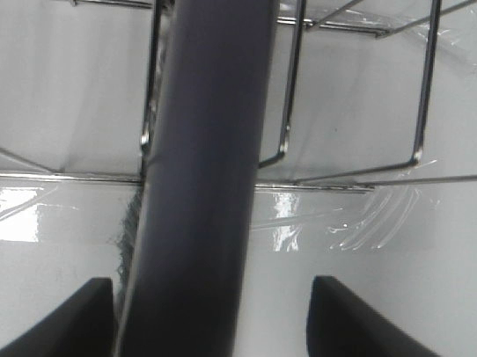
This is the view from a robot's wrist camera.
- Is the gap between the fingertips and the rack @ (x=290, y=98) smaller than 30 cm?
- yes
